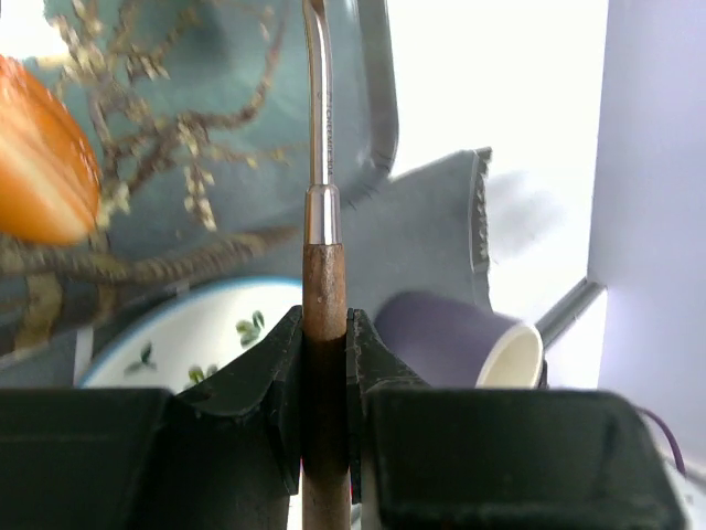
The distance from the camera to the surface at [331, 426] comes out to 11.0 cm.
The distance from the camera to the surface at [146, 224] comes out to 20.7 cm.
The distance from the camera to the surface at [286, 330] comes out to 12.0 cm.
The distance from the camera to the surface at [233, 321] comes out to 24.5 cm.
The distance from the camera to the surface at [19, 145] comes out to 12.8 cm.
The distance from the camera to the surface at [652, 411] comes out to 70.8 cm.
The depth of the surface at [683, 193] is 52.2 cm.
